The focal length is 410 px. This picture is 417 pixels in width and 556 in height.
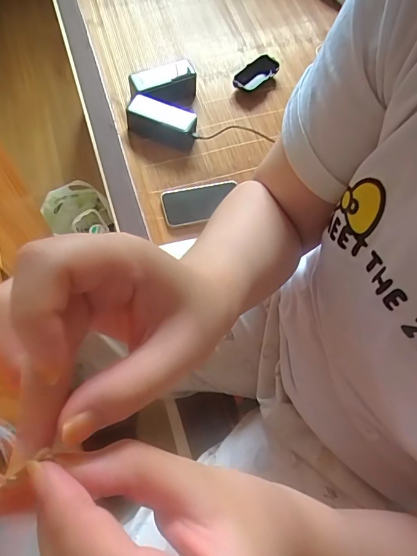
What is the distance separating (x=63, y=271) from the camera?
0.469ft

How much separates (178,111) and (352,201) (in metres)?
0.57

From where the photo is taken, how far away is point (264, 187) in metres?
0.39

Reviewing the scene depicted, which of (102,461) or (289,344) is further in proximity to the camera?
(289,344)

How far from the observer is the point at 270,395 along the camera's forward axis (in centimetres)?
49.0

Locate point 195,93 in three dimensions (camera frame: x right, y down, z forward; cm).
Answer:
(-2.6, -37.7, 83.2)

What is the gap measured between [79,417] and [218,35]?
976mm

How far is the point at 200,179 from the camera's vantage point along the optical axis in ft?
2.52

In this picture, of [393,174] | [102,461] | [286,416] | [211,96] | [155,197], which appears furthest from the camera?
[211,96]

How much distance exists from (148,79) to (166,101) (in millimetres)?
60

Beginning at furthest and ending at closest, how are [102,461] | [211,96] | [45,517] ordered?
[211,96] > [102,461] > [45,517]

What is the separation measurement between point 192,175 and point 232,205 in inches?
16.21

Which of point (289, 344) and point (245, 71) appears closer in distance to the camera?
point (289, 344)

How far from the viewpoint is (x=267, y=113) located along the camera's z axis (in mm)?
826

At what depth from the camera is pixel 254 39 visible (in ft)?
3.02

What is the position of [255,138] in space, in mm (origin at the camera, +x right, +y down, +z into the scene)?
(91, -271, 794)

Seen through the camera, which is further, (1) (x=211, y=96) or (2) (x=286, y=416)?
(1) (x=211, y=96)

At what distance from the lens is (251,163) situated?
782mm

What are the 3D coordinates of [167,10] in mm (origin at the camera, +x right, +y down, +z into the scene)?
(-92, -601, 918)

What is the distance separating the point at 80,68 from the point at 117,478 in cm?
105.6

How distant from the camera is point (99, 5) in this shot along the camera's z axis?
0.90 meters

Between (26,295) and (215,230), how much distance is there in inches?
8.63

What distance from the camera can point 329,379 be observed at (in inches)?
15.46
